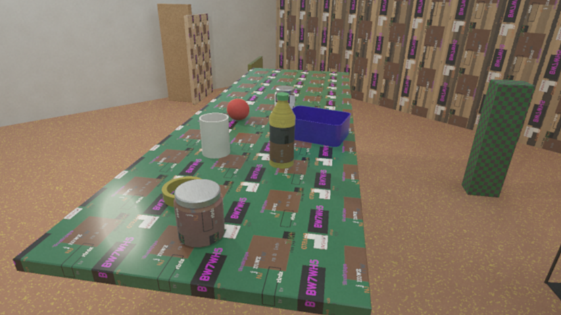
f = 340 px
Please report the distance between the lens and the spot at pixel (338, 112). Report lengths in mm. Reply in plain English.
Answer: Looks like 1134 mm.
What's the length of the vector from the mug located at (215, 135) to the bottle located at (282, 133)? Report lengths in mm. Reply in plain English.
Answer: ~191 mm
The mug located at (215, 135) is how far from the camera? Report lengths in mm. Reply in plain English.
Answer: The depth is 923 mm.
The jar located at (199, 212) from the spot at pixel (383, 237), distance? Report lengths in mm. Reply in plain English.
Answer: That's roughly 1402 mm.
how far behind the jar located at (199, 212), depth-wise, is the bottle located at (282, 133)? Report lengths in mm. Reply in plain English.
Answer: Roughly 280 mm farther from the camera.
